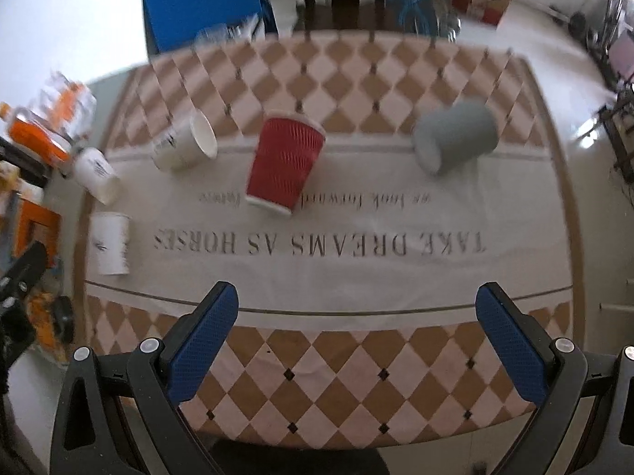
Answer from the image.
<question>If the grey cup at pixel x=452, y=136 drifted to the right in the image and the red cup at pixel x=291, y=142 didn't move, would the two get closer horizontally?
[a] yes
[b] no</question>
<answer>[b] no</answer>
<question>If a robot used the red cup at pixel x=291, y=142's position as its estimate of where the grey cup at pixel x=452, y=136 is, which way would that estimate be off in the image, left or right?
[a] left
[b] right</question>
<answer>[a] left</answer>
